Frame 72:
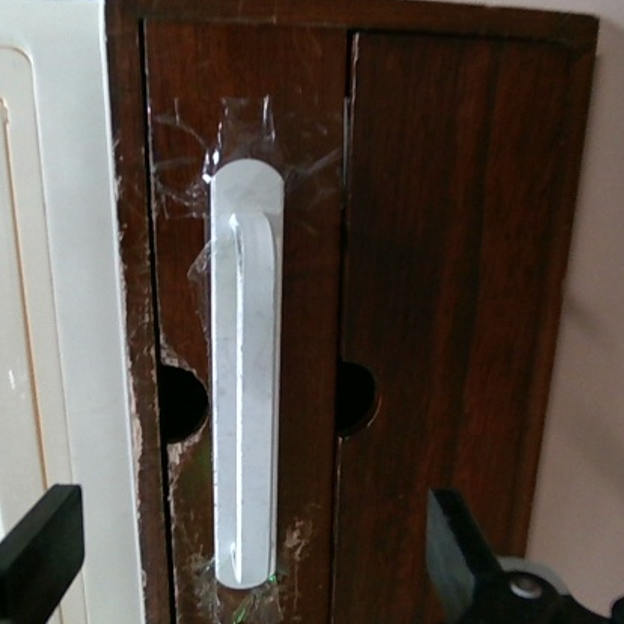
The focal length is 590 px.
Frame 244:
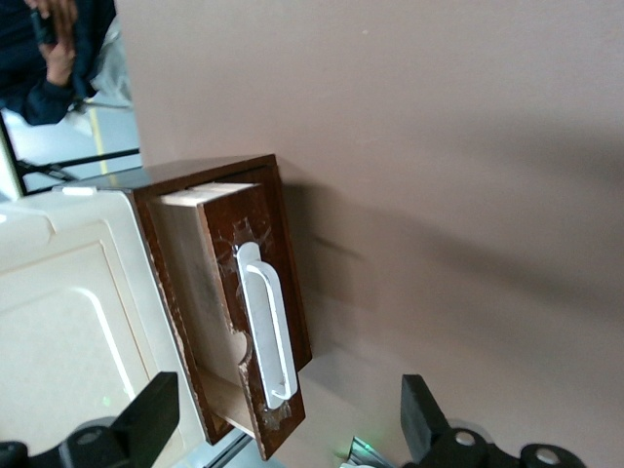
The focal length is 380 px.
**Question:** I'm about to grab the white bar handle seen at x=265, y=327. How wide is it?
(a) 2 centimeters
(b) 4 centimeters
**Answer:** b

